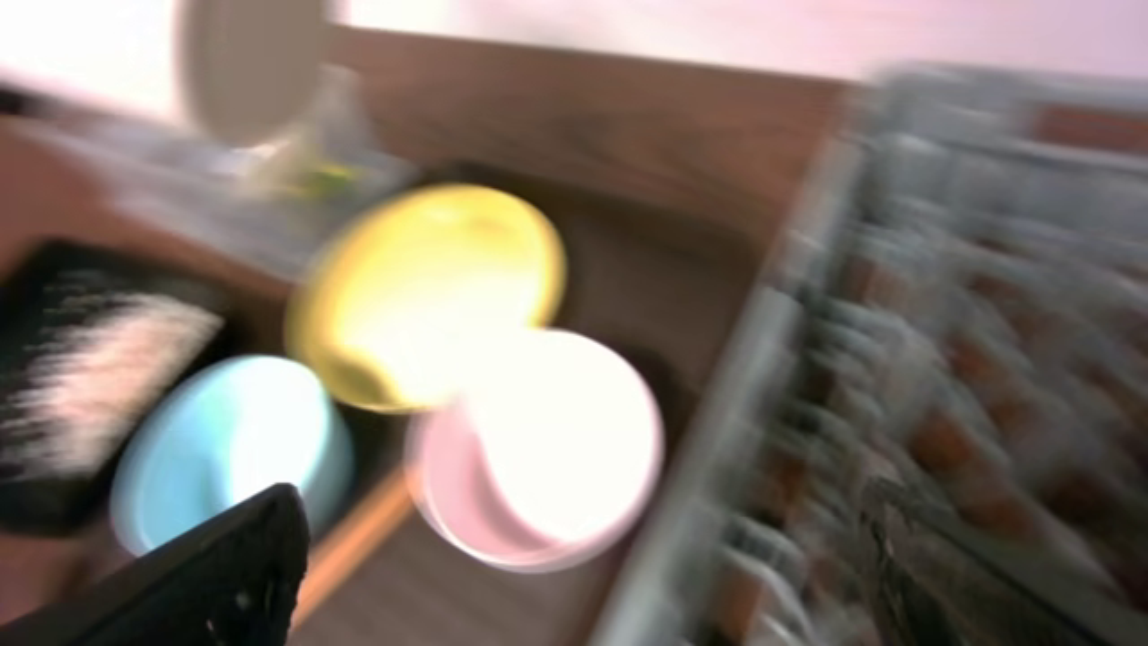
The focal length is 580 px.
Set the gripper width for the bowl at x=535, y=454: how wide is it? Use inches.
About 5 in, judging by the image.
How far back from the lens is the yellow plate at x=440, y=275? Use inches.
I'd say 17 in.
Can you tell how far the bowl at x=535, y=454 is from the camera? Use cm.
Roughly 32 cm from the viewpoint.
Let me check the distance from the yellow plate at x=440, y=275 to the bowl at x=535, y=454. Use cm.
My estimate is 17 cm.
